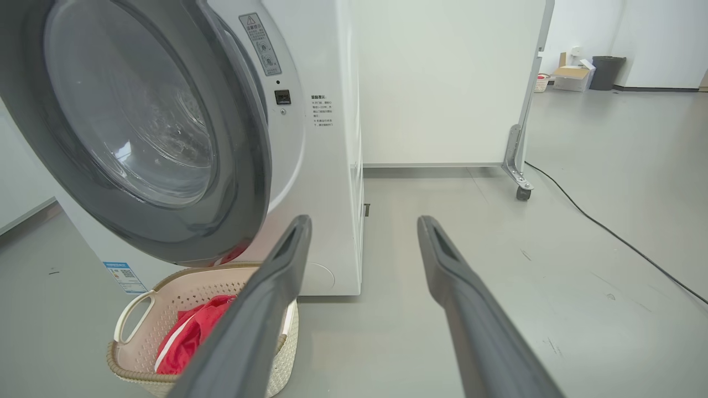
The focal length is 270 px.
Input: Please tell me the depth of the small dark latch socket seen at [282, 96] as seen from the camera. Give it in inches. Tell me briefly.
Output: The small dark latch socket seen at [282, 96] sits about 15.2 in away.
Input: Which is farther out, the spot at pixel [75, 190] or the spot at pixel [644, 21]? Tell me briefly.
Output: That would be the spot at pixel [644, 21].
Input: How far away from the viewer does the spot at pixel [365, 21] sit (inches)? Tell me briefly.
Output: I'd say 31.9 in.
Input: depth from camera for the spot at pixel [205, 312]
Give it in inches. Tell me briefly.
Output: The spot at pixel [205, 312] sits about 16.5 in away.
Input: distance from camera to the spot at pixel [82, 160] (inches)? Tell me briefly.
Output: The spot at pixel [82, 160] sits about 17.0 in away.
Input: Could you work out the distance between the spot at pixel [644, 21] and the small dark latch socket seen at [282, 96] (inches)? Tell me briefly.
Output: Around 132.1 in.
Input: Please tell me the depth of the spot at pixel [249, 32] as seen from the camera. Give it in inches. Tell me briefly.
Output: It's roughly 13.6 in from the lens.
